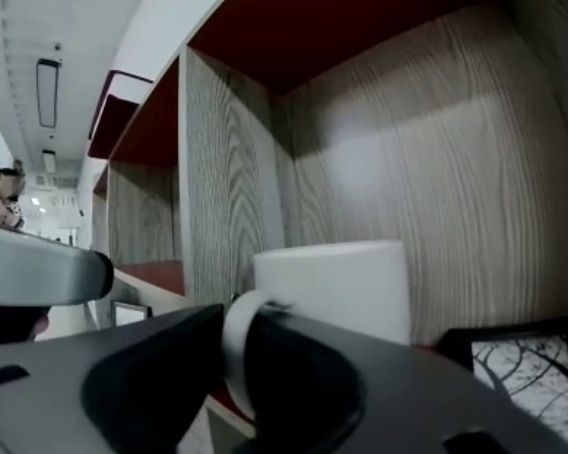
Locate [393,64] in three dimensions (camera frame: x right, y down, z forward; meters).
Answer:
(0.105, -0.139, 0.163)

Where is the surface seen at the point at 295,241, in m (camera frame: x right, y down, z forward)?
(0.012, 0.015, 0.224)

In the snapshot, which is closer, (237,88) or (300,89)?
(237,88)

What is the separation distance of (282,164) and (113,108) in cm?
22.9

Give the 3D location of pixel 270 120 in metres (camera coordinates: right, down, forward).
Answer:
(-0.011, -0.111, 0.214)

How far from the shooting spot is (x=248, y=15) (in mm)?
120

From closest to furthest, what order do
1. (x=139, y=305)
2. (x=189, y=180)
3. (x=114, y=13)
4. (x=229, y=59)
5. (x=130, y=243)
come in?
(x=189, y=180), (x=229, y=59), (x=130, y=243), (x=139, y=305), (x=114, y=13)

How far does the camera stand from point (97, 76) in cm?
146.2

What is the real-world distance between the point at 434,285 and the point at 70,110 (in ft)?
11.630

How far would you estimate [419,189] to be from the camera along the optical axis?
0.167 m

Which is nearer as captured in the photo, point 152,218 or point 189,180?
point 189,180

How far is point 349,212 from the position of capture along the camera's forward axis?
20.3 cm

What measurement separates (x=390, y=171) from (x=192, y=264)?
0.558ft

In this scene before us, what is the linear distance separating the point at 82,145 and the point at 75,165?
83.3 cm

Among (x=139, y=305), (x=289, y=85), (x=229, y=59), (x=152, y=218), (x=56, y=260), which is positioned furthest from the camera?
(x=139, y=305)

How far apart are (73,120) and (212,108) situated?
11.701 ft

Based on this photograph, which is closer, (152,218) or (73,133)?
(152,218)

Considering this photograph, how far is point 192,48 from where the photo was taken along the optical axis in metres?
0.137

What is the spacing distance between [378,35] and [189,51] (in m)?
0.170

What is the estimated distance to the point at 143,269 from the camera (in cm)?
28.6

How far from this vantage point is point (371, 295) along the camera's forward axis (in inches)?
4.22

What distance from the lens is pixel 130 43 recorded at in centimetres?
85.7

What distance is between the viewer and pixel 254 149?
0.188 metres
